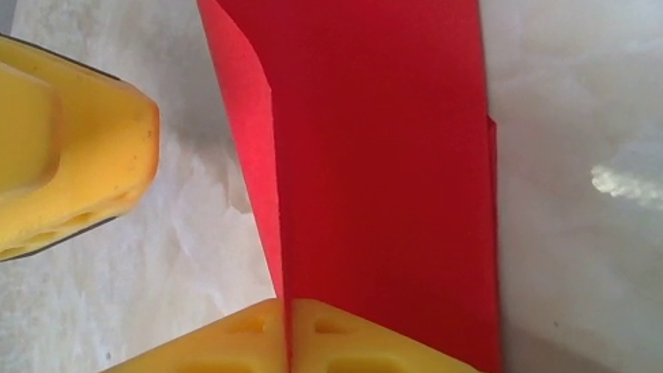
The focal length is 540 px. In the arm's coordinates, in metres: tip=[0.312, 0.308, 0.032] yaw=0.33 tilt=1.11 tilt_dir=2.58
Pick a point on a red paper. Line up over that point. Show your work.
Red paper: at (342, 30)
Going straight down, the gripper lands at: (360, 323)
Gap right in the picture ≈ 0.000 m
Gap up in the picture ≈ 0.062 m
Picture right, in the arm's axes = (cos(yaw), sin(yaw)) = (cos(0.33), sin(0.33)) = (0.946, 0.324)
Picture up, in the arm's axes = (-sin(yaw), cos(yaw)) = (-0.324, 0.946)
Move = gap right × picture right + gap up × picture up = 0.000 × (0.946, 0.324) + 0.062 × (-0.324, 0.946) = (-0.020, 0.059) m
New position = tip + move = (0.312, 0.308) + (-0.020, 0.059) = (0.292, 0.367) m
Length of the move = √((-0.020)² + 0.059²) = 0.062 m
Lined up already (within 0.02 m)? 0.062 ≥ 0.02, so no
